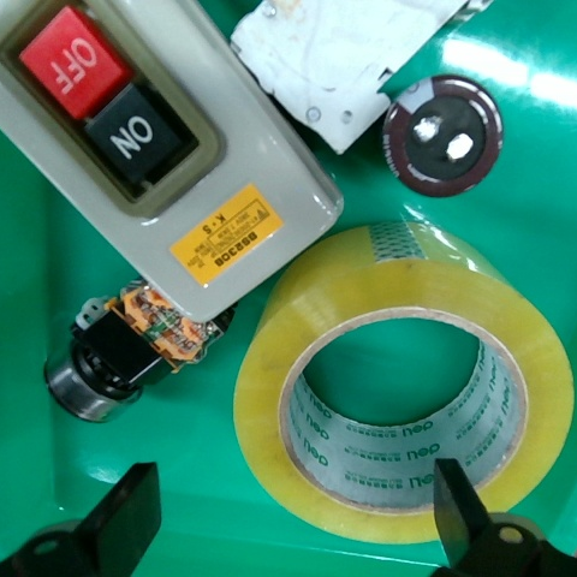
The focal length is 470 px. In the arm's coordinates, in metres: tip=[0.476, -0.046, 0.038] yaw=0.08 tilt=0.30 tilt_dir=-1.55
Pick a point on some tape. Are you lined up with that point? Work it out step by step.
Tape: at (352, 477)
Going straight down, the gripper lands at: (299, 469)
Gap right in the image ≈ 0.019 m
Gap up in the image ≈ -0.014 m
Image right, in the arm's axes = (cos(yaw), sin(yaw)) = (cos(0.08), sin(0.08)) = (0.997, 0.080)
Image up, in the arm's axes = (-sin(yaw), cos(yaw)) = (-0.080, 0.997)
Move = gap right × image right + gap up × image up = 0.019 × (0.997, 0.080) + (-0.014) × (-0.080, 0.997) = (0.020, -0.012) m
New position = tip + move = (0.476, -0.046) + (0.020, -0.012) = (0.496, -0.058) m
Distance to move = √(0.020² + (-0.012)²) = 0.023 m
Lined up (within 0.02 m)? 0.023 ≥ 0.02, so no
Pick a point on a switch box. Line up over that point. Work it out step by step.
Switch box: at (125, 96)
Going straight down, the gripper lands at: (299, 469)
Gap right in the image ≈ -0.036 m
Gap up in the image ≈ 0.122 m
Image right, in the arm's axes = (cos(yaw), sin(yaw)) = (cos(0.08), sin(0.08)) = (0.997, 0.080)
Image up, in the arm's axes = (-sin(yaw), cos(yaw)) = (-0.080, 0.997)
Move = gap right × image right + gap up × image up = -0.036 × (0.997, 0.080) + 0.122 × (-0.080, 0.997) = (-0.046, 0.119) m
New position = tip + move = (0.476, -0.046) + (-0.046, 0.119) = (0.430, 0.073) m
Distance to move = √((-0.046)² + 0.119²) = 0.128 m
Lined up to begin with (within 0.02 m)? 0.128 ≥ 0.02, so no
